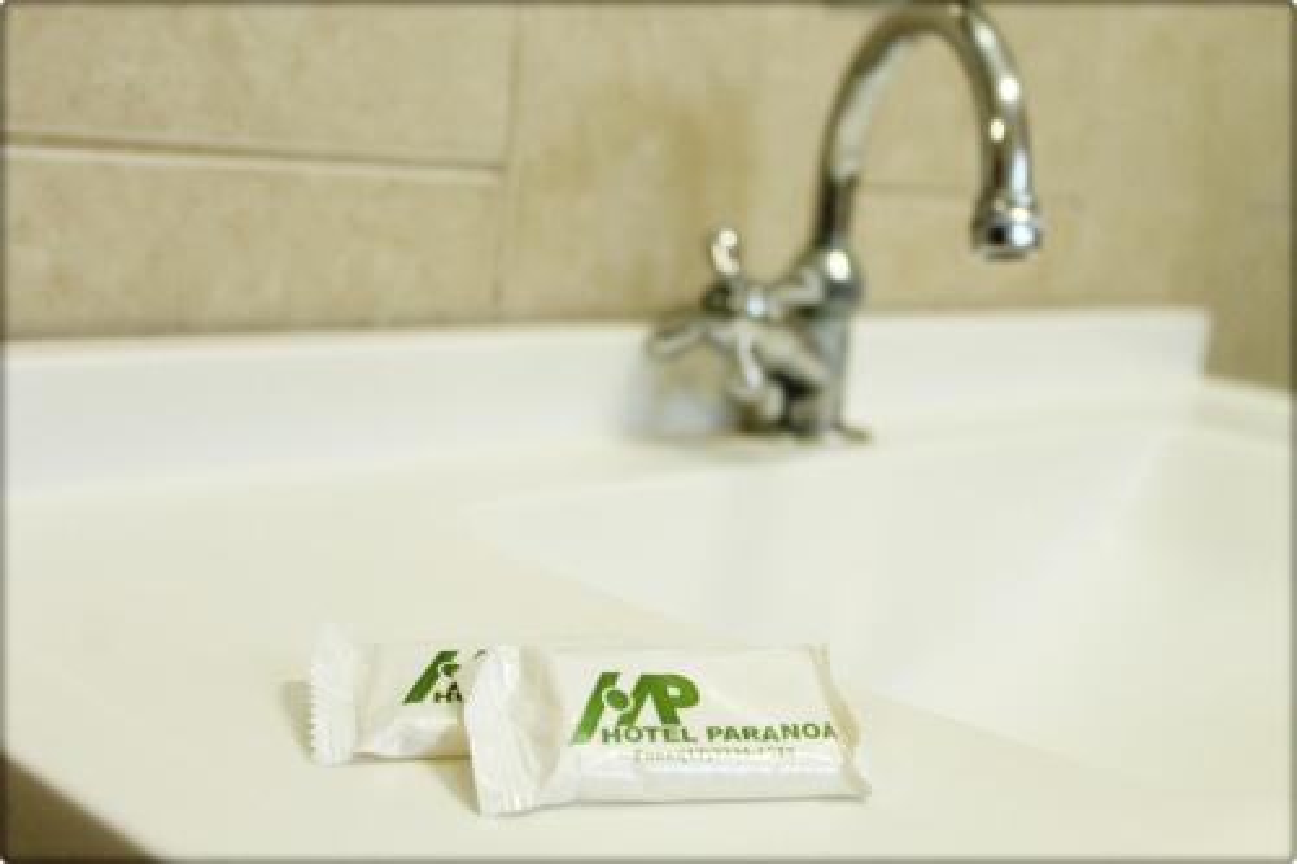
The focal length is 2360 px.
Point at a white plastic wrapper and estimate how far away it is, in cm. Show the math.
Location: (657, 725)
Edges: (465, 725), (854, 730)
Size in pixels = √((854 − 465)² + (730 − 725)²) = 389 px
Real size ≈ 7.6 cm
Depth = focal length × real size / size in pixels = 2360 × 7.6 / 389 = 46.1 cm
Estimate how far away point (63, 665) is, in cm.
51.4
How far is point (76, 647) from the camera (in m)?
0.524
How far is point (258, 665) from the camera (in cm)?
52.0
